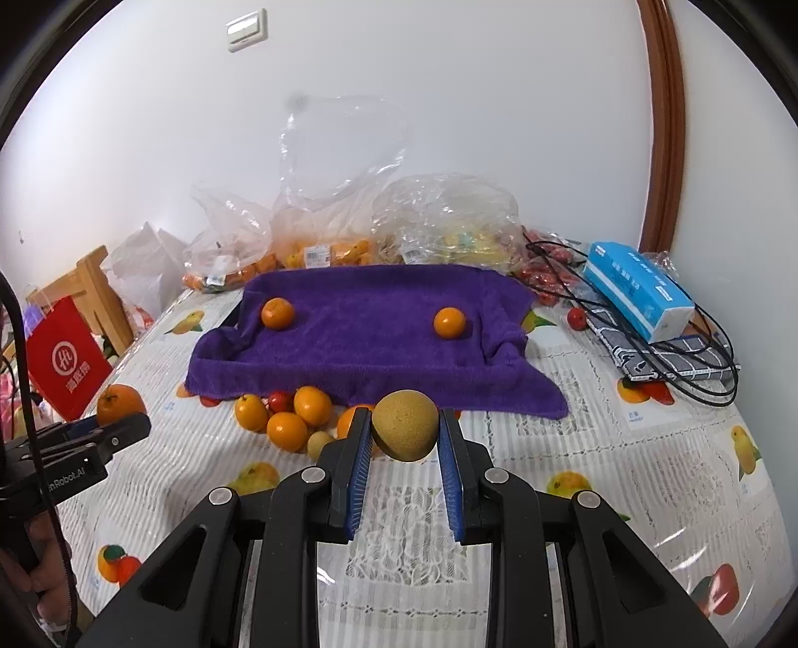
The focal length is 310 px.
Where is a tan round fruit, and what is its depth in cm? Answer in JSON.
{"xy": [405, 431], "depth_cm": 10.5}
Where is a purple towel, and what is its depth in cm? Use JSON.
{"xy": [369, 344], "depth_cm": 33.4}
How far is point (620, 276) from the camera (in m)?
0.318
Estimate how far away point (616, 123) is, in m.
0.367
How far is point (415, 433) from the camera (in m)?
0.105
